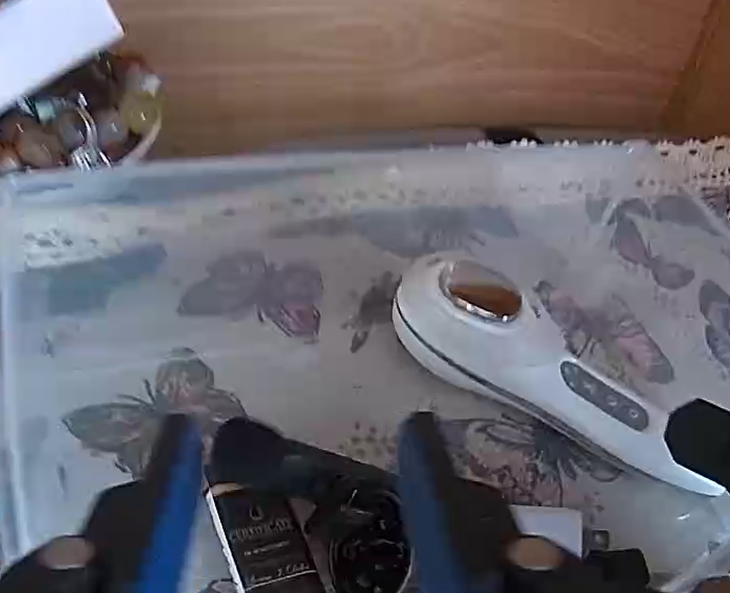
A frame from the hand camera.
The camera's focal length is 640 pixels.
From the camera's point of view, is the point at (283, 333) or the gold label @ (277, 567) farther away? the point at (283, 333)
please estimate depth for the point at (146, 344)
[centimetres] around 21.7 cm
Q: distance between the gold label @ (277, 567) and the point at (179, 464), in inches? around 3.0 in
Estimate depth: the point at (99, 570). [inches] around 2.9 in
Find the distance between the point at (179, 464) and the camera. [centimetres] around 10.1 cm
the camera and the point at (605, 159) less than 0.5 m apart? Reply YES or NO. YES
